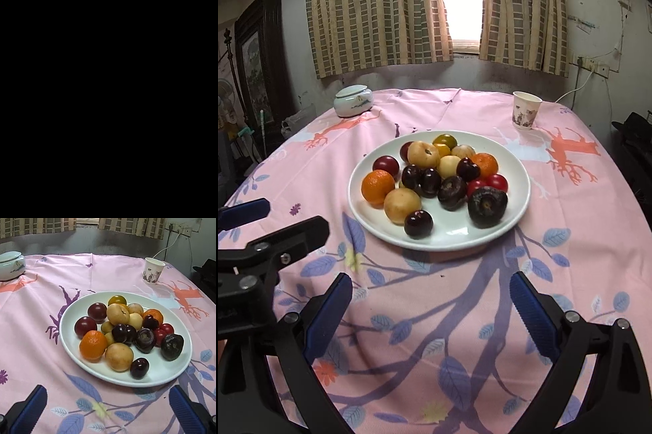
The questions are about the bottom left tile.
(1) Between the white plate @ (182,363) and the lidded white jar @ (9,265), which is nearer the lens?
Solution: The white plate
(2) Depth to the spot at pixel (132,347), please. In cm, please.
Solution: 29.3 cm
(3) The paper cup @ (153,270) is how far from the camera, in cm?
Solution: 49.8 cm
(4) Not the pixel distance, the real one: how far is the spot at pixel (17,333) from the paper cup @ (153,270), in cm?
Solution: 44.2 cm
(5) Which of the spot at pixel (17,333) or the spot at pixel (160,419) is the shorter distance from the camera?
Solution: The spot at pixel (160,419)
